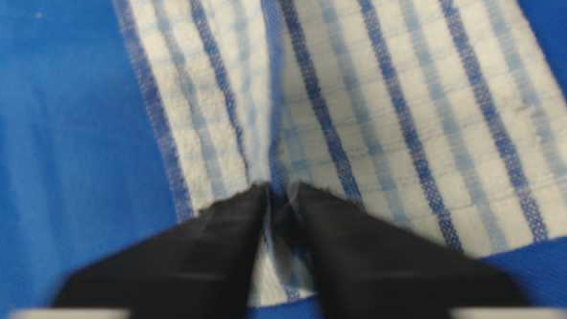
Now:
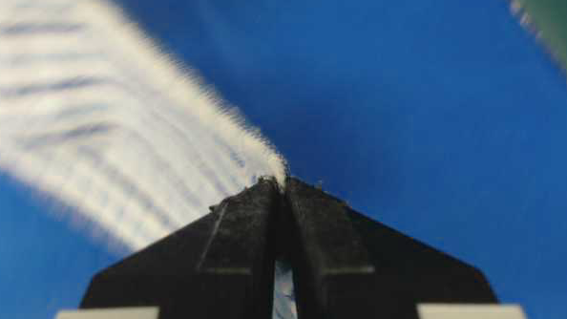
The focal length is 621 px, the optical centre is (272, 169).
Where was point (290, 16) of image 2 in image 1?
out of view
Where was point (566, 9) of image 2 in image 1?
out of view
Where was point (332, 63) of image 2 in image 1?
out of view
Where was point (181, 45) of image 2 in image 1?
out of view
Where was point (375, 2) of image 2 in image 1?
out of view
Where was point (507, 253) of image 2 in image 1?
out of view
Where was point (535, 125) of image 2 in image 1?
out of view
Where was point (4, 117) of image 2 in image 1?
out of view
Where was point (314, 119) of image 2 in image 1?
out of view
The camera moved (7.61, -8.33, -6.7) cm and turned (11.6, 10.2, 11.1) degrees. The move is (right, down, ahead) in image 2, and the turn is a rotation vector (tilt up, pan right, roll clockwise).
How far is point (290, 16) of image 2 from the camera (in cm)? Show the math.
Same point in image 1: out of view, so can't triangulate
Depth by eye: about 36.9 cm
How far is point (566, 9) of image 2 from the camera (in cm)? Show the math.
Same point in image 1: out of view, so can't triangulate
Depth by eye: about 36.5 cm
